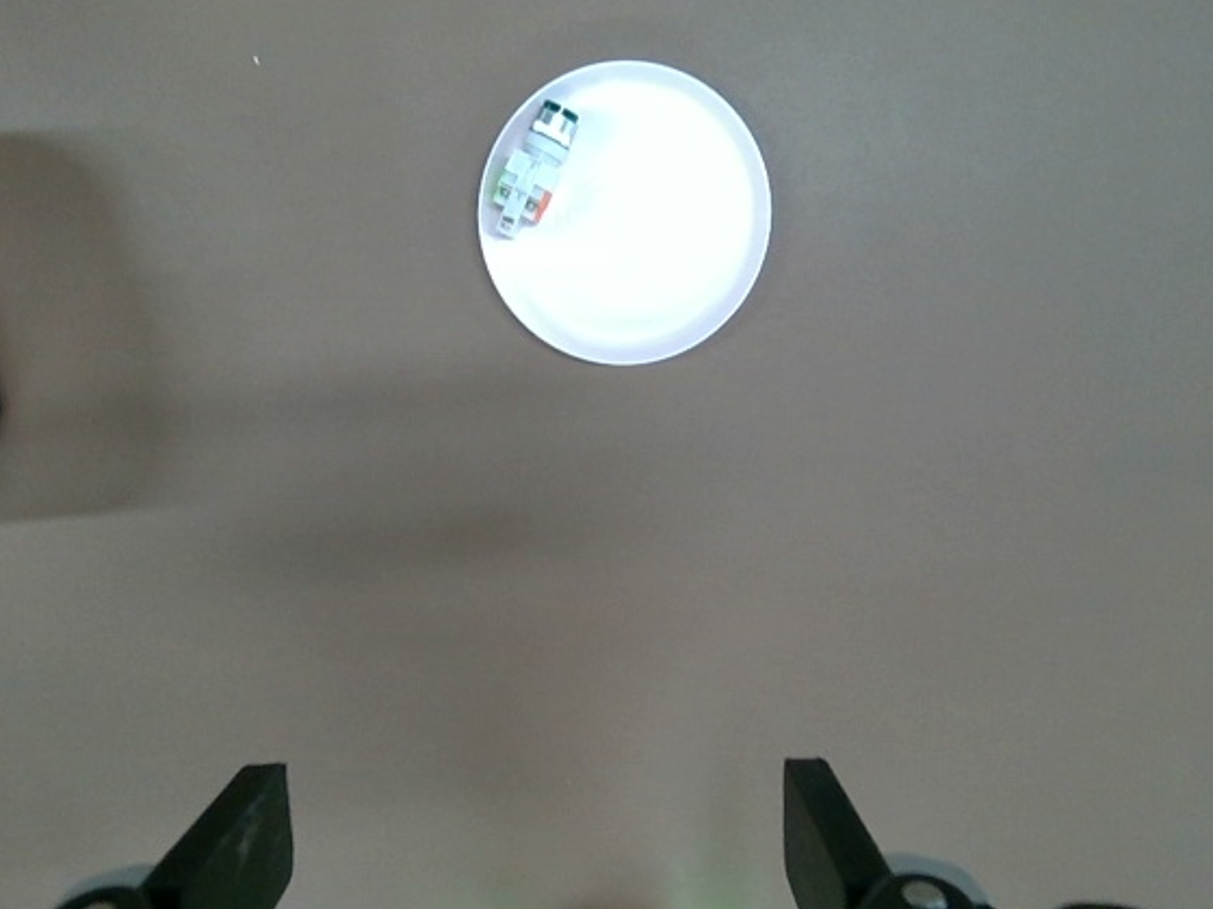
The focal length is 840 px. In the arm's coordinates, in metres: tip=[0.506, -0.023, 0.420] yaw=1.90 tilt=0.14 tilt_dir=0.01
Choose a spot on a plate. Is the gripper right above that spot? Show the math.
Plate: at (642, 258)
Spot straight below the gripper: (597, 406)
Gap right in the picture ≈ 0.031 m
Gap up in the picture ≈ 0.099 m
Picture right, in the arm's axes = (cos(yaw), sin(yaw)) = (cos(1.90), sin(1.90)) = (-0.323, 0.946)
Picture up, in the arm's axes = (-sin(yaw), cos(yaw)) = (-0.946, -0.323)
Move = gap right × picture right + gap up × picture up = 0.031 × (-0.323, 0.946) + 0.099 × (-0.946, -0.323) = (-0.104, -0.003) m
New position = tip + move = (0.506, -0.023) + (-0.104, -0.003) = (0.402, -0.026) m
Distance to move = √((-0.104)² + (-0.003)²) = 0.104 m
Lined up (within 0.02 m)? 0.104 ≥ 0.02, so no
